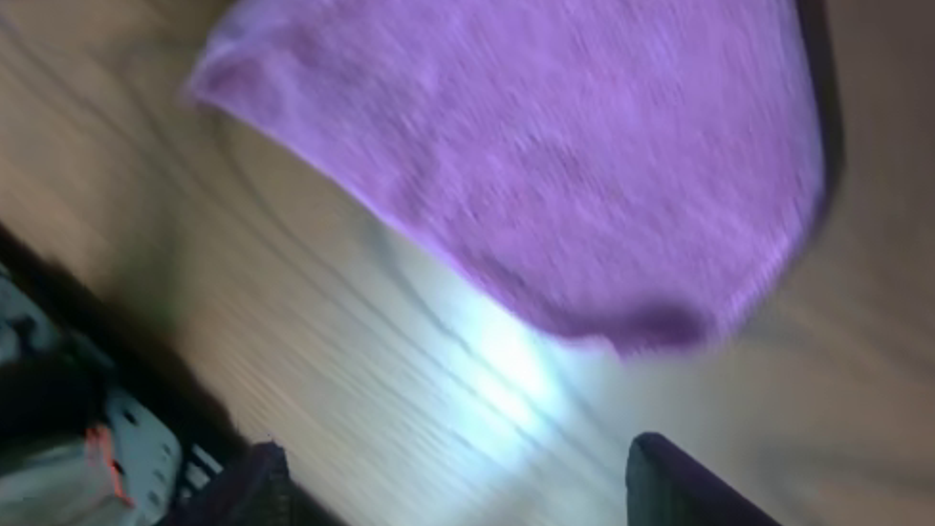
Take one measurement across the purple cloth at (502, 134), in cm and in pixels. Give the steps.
Actual size: about 24.1 cm
Edge pixels: (268, 134), (840, 134)
Size in pixels = 840 - 268 = 572 px
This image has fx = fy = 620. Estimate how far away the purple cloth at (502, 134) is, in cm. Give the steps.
Distance = focal length * actual size / size in pixels = 620 * 24.1 / 572 = 26.1 cm
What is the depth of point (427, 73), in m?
0.265
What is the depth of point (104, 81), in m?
0.381
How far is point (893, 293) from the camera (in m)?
0.194
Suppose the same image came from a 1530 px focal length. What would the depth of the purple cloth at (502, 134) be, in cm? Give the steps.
Distance = focal length * actual size / size in pixels = 1530 * 24.1 / 572 = 64.5 cm
